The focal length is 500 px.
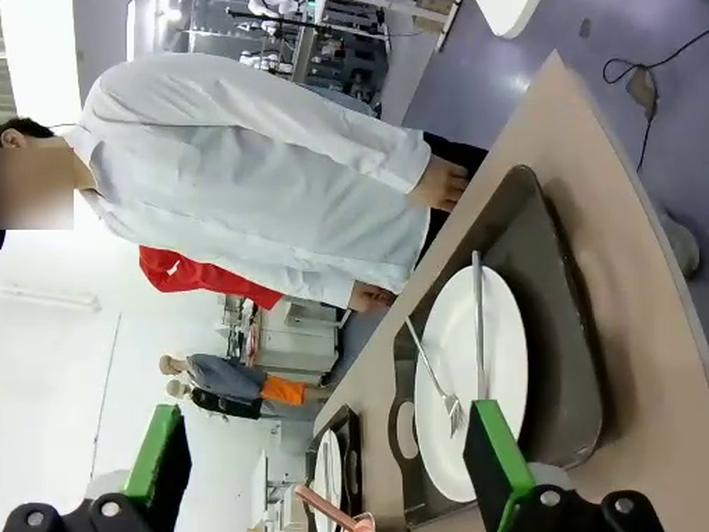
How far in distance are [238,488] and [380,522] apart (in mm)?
4704

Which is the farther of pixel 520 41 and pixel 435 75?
pixel 435 75

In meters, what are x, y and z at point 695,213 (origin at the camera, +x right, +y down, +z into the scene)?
(0.898, -0.143, 1.109)

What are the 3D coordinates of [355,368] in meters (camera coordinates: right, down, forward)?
(0.004, 0.217, 1.056)

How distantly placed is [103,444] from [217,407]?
1331 mm

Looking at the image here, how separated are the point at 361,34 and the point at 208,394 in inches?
142.85

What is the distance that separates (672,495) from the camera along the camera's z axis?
0.850 ft

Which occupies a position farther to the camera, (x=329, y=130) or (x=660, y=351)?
(x=329, y=130)

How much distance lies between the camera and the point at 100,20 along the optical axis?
3.153 meters

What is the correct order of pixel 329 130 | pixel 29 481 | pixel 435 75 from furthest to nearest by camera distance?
1. pixel 29 481
2. pixel 435 75
3. pixel 329 130

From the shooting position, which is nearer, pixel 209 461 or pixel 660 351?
pixel 660 351

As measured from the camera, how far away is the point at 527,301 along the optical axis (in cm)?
46.7

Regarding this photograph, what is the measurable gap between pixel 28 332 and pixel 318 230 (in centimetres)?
527.9

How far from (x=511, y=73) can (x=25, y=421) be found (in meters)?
5.206

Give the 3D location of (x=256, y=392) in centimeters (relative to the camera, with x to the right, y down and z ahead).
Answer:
(-85.2, 110.4, 426.6)

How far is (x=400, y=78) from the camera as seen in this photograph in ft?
12.393

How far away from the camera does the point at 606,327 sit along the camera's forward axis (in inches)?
14.19

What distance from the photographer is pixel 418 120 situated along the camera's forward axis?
3.307 metres

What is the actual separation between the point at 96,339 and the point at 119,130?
509.9 cm

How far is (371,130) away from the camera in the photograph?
0.755m

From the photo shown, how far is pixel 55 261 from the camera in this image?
4787 mm

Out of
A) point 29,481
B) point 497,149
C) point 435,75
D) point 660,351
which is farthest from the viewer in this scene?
point 29,481

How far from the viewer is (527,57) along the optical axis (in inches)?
79.10
